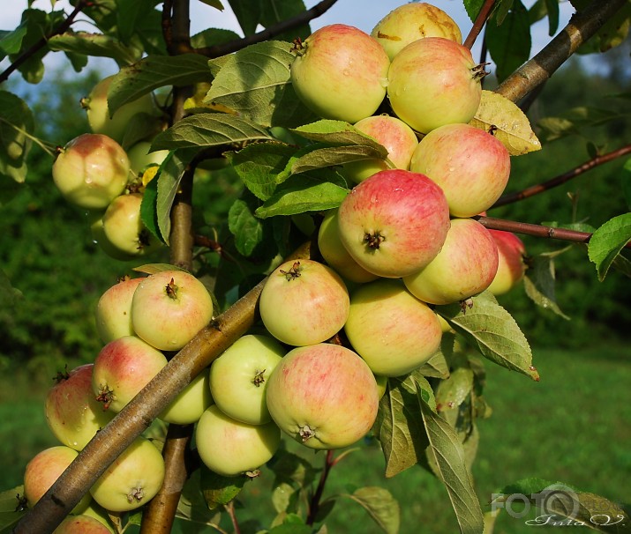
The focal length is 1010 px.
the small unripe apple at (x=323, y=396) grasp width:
2.4 in
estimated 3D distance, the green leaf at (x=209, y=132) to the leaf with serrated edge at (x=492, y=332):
7.8 in
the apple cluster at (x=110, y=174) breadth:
2.8 in
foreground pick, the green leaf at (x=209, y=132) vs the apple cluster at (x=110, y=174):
the green leaf
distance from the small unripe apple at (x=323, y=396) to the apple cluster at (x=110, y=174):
10.0 in
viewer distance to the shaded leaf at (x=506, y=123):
23.2 in
